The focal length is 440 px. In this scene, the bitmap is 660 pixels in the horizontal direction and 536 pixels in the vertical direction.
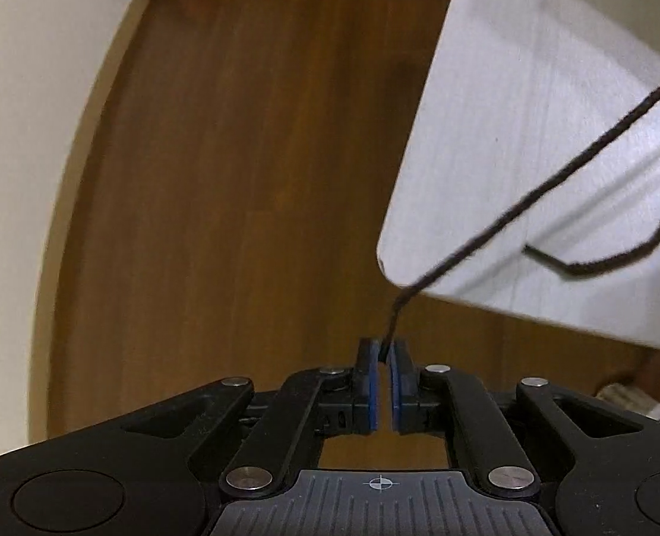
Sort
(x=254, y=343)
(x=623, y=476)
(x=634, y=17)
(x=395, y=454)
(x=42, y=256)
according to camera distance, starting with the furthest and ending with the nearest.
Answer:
(x=42, y=256) > (x=254, y=343) > (x=395, y=454) > (x=634, y=17) > (x=623, y=476)

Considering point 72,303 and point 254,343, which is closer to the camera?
point 254,343

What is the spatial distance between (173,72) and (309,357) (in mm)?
946

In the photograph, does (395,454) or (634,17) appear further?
(395,454)

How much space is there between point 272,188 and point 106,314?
60.0cm

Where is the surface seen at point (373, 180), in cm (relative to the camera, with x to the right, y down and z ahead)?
(8.9, -18.1, 91.2)

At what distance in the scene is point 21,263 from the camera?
1.107 metres

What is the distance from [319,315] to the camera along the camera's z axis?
90.1cm

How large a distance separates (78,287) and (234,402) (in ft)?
4.371

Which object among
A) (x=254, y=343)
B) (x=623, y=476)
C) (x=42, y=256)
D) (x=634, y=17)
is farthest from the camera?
(x=42, y=256)

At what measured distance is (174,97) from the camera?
1188 mm

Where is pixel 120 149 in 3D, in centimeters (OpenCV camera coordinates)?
(-65.3, -35.2, 122.8)

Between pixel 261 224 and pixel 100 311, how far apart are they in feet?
1.855

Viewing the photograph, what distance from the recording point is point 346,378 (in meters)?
0.108

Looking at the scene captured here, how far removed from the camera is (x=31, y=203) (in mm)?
1117

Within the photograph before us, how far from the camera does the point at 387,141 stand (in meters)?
0.918

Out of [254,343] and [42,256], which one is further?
[42,256]

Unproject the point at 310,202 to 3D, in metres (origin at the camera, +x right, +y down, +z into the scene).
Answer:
(-0.043, -0.142, 0.956)

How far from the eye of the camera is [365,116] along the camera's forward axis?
94.8 centimetres

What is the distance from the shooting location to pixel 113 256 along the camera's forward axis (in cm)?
115.2

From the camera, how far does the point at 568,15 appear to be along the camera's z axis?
0.185 meters

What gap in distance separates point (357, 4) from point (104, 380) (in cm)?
122.0

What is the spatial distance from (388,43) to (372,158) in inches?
12.33
